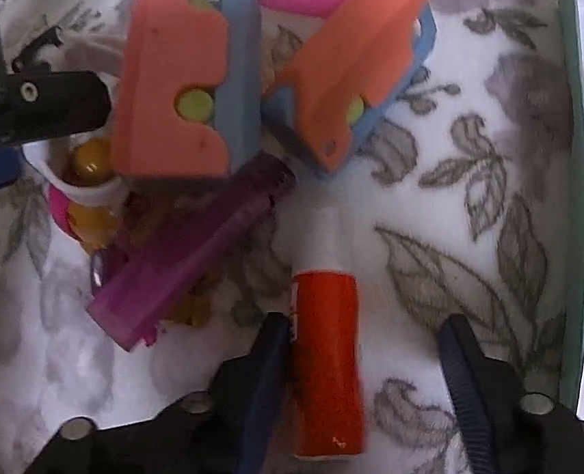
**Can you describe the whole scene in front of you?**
Several small colourful objects lie on a pale, patterned surface with a teal edge on the right. Two orange and blue blocks with yellow-green round parts are near the top, with a purple cylinder below them and a jumble of small items to the left. A red tube with a whitish top lies near the bottom centre, between two dark gripper fingers.

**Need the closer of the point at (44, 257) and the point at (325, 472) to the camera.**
point at (325, 472)

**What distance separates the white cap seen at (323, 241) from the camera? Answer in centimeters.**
13.6

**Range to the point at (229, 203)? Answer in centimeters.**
13.3

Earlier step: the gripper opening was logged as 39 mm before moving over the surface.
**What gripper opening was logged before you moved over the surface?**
39 mm

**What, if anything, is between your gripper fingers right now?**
A red tube with a whitish top is between your fingers, which look open rather than closed around it.

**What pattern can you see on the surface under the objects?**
It has a printed pattern of grey leaves and flowers on a white background.

